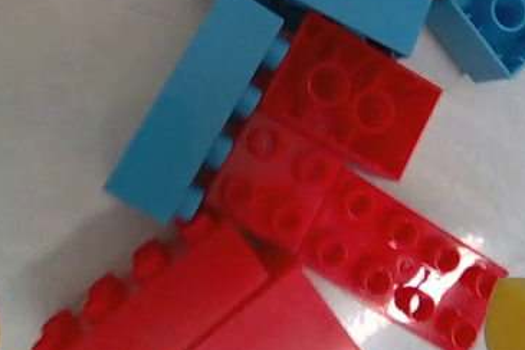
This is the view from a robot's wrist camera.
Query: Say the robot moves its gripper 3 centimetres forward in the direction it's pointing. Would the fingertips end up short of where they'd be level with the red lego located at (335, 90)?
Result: Yes.
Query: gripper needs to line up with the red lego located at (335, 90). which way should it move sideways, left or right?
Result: Right.
